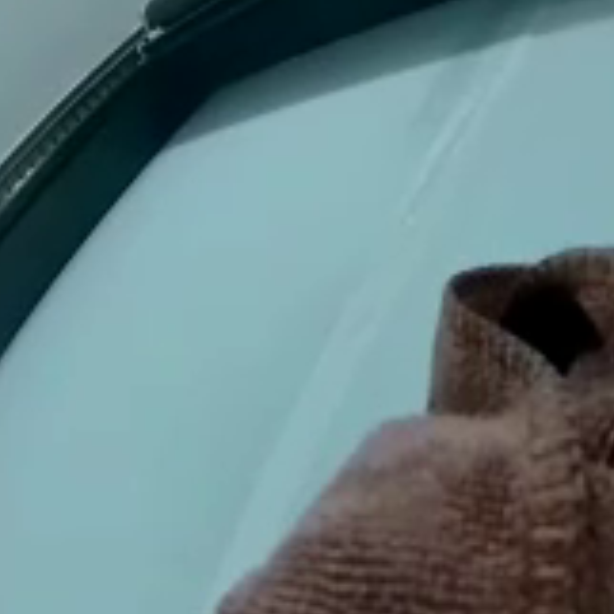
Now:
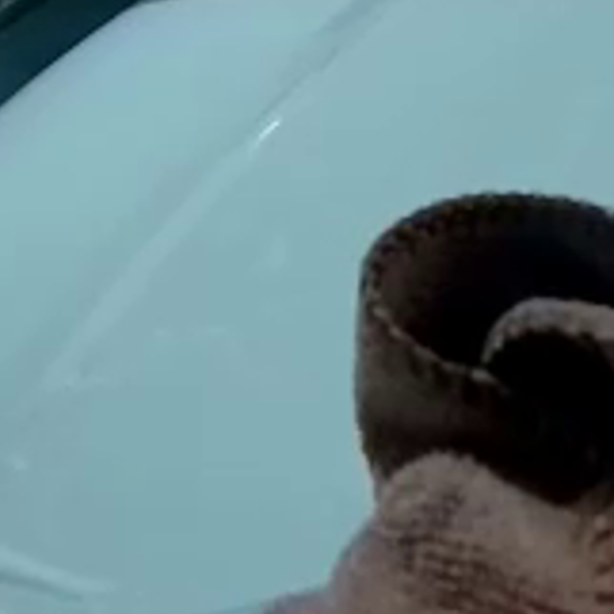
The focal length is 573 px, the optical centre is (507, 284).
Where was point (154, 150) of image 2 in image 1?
[198, 404]
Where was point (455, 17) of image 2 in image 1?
[551, 140]
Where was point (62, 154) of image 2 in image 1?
[102, 391]
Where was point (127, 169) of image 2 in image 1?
[171, 436]
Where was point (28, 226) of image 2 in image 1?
[76, 516]
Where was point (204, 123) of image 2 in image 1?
[250, 360]
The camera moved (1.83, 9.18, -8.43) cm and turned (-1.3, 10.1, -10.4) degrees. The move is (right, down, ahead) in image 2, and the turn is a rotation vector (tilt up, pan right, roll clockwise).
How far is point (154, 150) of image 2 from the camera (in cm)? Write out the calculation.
Same point in image 1: (198, 404)
Lens distortion: too large to triangulate
Depth by eye ≈ 28.3 cm
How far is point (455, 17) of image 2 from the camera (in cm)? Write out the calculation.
Same point in image 1: (551, 140)
Lens distortion: too large to triangulate
Depth by eye ≈ 31.8 cm
